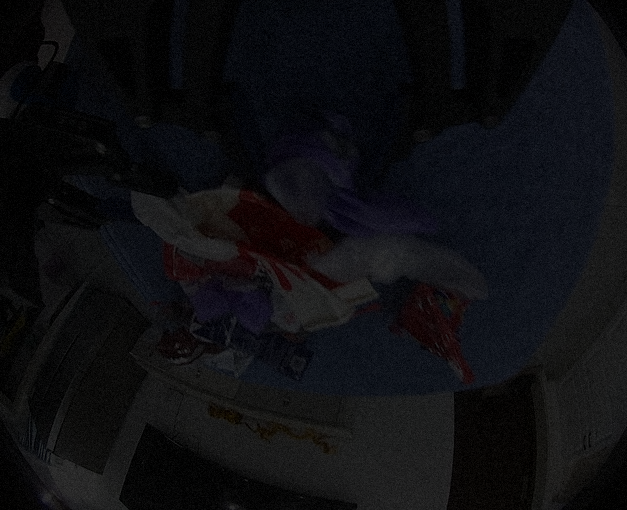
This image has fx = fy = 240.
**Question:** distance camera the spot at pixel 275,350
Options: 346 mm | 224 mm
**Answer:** 224 mm

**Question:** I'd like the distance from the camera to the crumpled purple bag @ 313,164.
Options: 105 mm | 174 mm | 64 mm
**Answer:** 105 mm

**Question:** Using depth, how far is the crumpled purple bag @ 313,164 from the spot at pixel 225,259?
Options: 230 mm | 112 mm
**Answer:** 112 mm

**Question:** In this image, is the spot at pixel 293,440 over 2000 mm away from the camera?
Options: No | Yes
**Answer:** No

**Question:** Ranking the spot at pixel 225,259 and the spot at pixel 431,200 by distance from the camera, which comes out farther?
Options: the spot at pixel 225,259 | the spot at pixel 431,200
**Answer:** the spot at pixel 225,259

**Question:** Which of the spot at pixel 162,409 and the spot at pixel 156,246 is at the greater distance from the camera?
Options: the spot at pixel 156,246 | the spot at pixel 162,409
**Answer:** the spot at pixel 162,409

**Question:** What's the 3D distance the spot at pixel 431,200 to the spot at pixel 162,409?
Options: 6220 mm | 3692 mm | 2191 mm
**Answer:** 2191 mm

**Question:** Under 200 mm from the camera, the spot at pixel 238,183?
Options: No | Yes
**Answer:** Yes

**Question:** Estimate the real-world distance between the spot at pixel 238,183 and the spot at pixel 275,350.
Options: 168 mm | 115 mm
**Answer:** 168 mm

